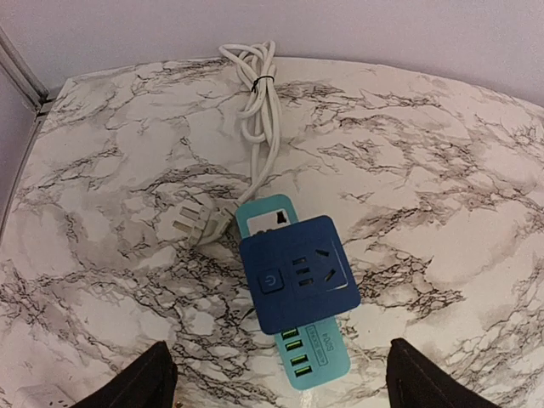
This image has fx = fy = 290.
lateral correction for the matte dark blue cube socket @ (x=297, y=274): right
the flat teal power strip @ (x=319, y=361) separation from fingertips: 12 centimetres
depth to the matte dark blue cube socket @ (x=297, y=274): 16 centimetres
